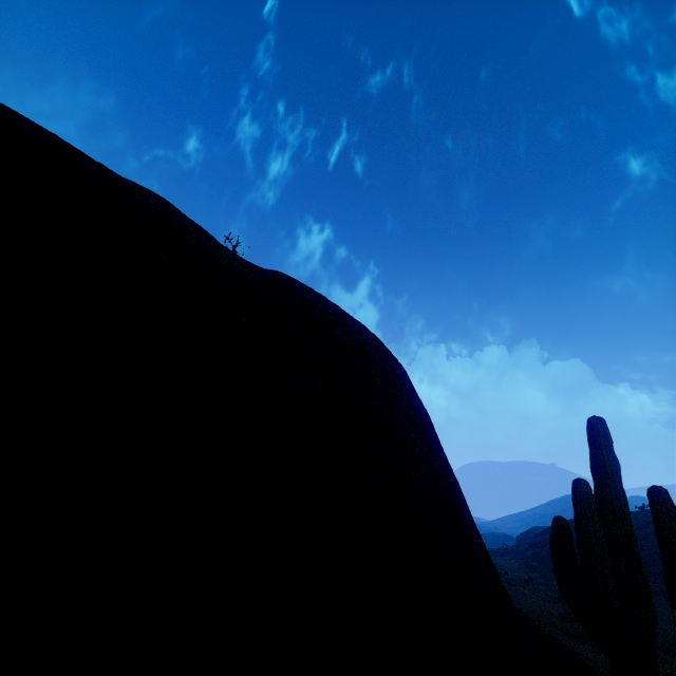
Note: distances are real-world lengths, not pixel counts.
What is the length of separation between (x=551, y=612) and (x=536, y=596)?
3519 mm

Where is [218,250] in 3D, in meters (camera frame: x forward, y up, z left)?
(2.49, 0.64, 0.88)

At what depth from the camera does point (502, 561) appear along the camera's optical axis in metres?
29.9

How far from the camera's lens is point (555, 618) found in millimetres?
10695

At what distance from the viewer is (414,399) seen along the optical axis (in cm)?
429

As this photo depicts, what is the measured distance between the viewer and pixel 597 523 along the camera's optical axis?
4.91m

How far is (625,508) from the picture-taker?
5234 millimetres

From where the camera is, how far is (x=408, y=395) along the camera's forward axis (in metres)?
4.21

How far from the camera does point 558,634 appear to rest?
9.19 metres

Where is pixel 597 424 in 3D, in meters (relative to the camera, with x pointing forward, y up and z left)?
(5.93, -1.51, -4.55)

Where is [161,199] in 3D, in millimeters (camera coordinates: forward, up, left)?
(6203, 2549, 3247)

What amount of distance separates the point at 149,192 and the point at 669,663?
15.6 m

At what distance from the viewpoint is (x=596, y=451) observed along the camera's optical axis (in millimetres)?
5754

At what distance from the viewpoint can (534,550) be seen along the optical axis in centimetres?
2917

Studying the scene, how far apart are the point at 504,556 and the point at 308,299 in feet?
131
